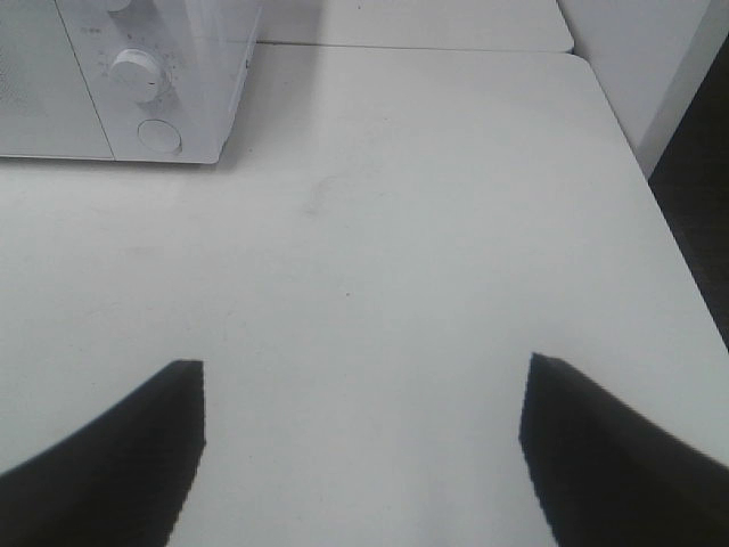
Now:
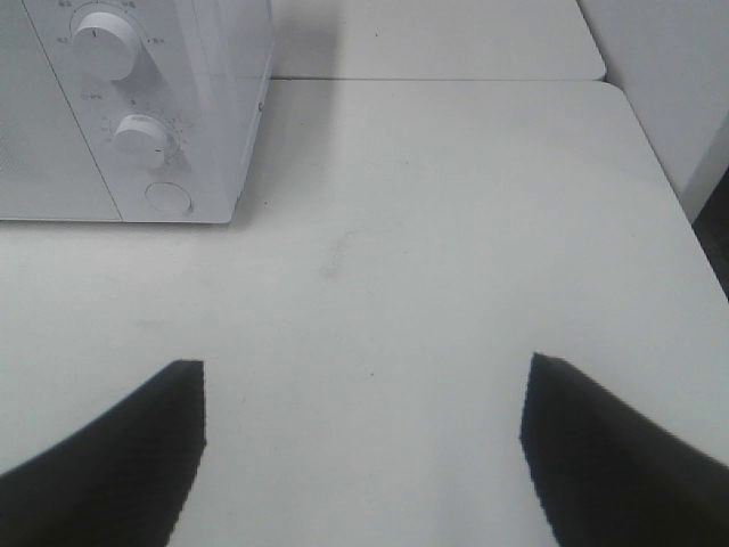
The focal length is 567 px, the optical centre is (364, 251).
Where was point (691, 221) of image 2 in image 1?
[649, 178]
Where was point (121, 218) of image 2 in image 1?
[113, 156]
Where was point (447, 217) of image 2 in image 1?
[421, 165]
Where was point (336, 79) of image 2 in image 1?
[320, 45]
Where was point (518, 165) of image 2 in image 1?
[489, 123]
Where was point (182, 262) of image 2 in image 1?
[171, 199]
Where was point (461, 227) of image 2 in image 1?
[434, 174]
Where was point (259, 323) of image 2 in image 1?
[243, 251]
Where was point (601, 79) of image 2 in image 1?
[570, 51]
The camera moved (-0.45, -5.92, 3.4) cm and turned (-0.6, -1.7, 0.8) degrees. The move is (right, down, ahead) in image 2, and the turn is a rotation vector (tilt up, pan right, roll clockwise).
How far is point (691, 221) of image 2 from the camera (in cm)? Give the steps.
Match in image 1: (649, 178)
Lens distortion: small
Without the rotation = (649, 178) rotated by (0.6, 1.7, -0.8) degrees = (670, 167)
Shift in y = 167 − 221 = -54 px
Pixels from centre = 167 − 251 = -84 px
Depth = (focal length × move down − pixels from centre × move ahead) / shift = (567 × (-5.92) − (-84) × 3.4) / (-54) = (-3356.64 − (-285.6)) / (-54) = -3071.04 / (-54) = 56.9 cm
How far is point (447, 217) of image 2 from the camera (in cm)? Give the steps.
Match in image 1: (421, 165)
Lens distortion: small
Without the rotation = (421, 165) rotated by (0.6, 1.7, -0.8) degrees = (437, 158)
Shift in y = 158 − 217 = -59 px
Pixels from centre = 158 − 251 = -93 px
Depth = (focal length × move down − pixels from centre × move ahead) / shift = (567 × (-5.92) − (-93) × 3.4) / (-59) = (-3356.64 − (-316.2)) / (-59) = -3040.44 / (-59) = 51.5 cm
